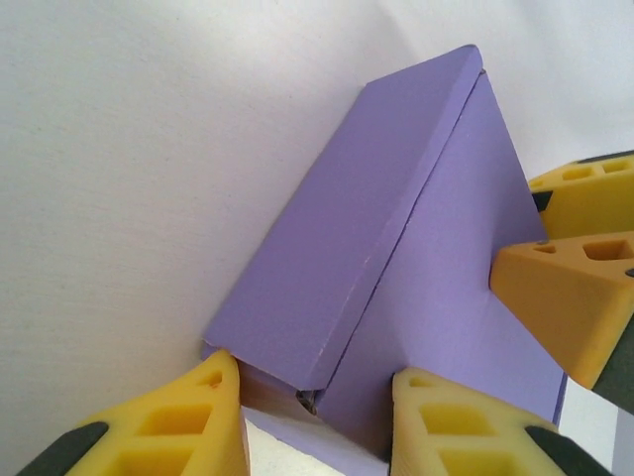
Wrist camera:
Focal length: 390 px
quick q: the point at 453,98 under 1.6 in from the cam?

No

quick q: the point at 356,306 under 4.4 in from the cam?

Yes

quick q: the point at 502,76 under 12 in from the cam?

Yes

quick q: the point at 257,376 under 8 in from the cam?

Yes

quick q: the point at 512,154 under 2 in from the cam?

No

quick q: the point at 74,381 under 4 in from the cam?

Yes

